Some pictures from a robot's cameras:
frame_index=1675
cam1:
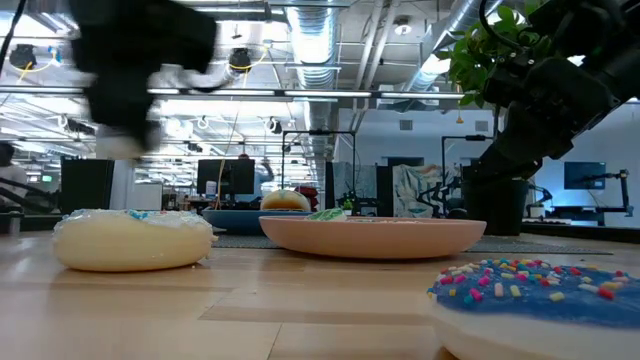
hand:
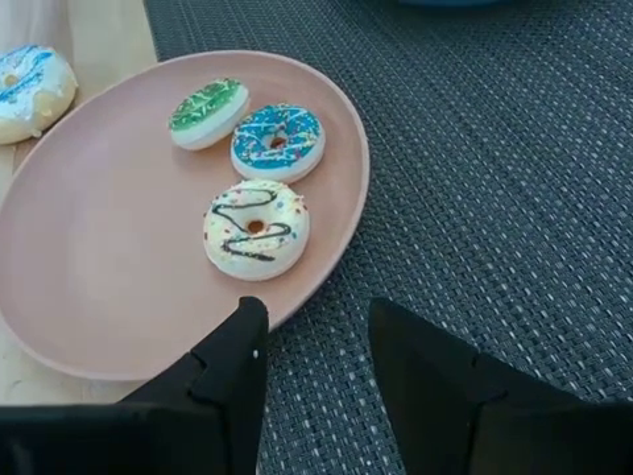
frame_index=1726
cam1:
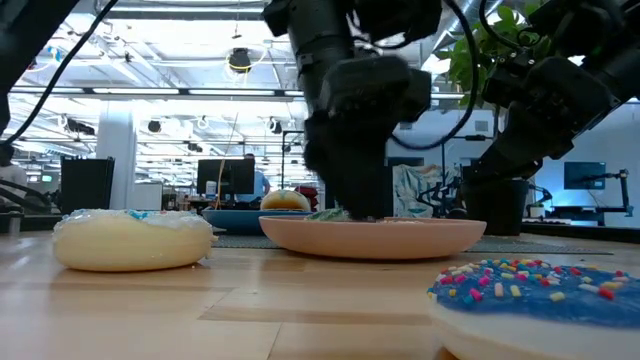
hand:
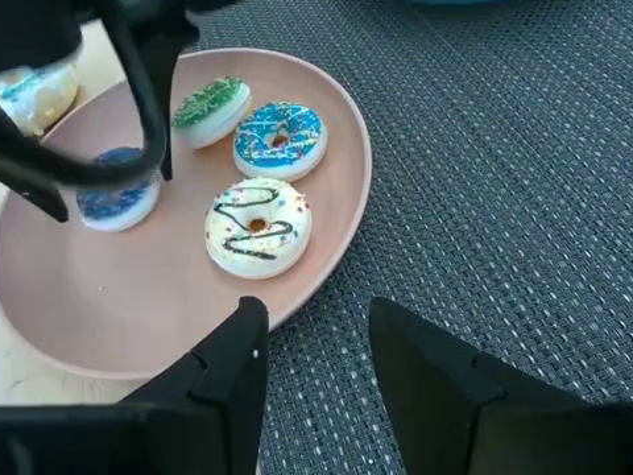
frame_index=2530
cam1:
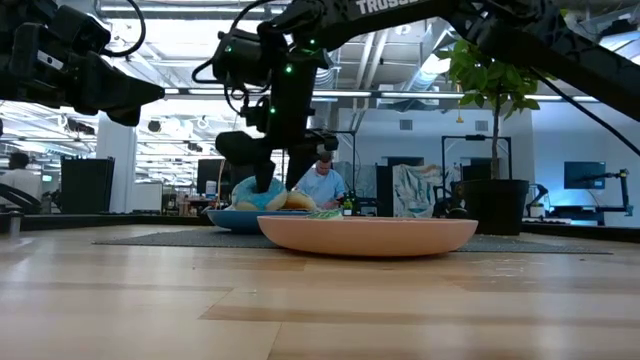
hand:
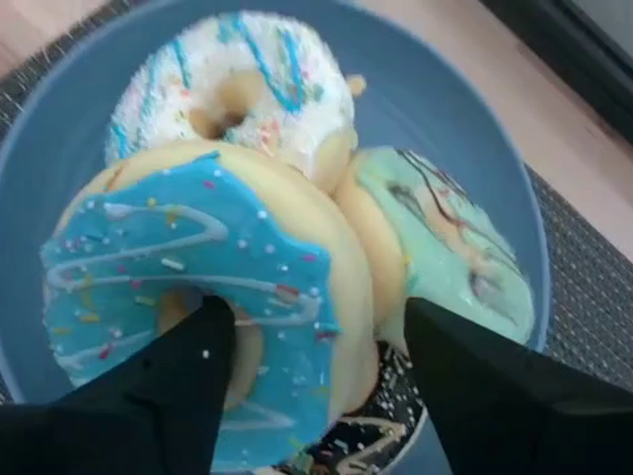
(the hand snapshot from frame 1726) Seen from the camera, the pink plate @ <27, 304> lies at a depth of 0.188 meters.
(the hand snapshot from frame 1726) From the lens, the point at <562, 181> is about 0.204 meters away.
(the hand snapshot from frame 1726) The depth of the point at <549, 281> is 0.178 meters.
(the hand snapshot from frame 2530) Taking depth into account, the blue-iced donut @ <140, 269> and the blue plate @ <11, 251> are 0.058 meters apart.
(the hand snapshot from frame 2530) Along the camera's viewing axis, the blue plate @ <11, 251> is 0.120 meters out.
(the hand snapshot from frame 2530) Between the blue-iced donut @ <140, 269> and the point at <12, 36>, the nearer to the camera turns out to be the blue-iced donut @ <140, 269>.
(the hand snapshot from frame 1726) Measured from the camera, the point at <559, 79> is 0.238 meters away.
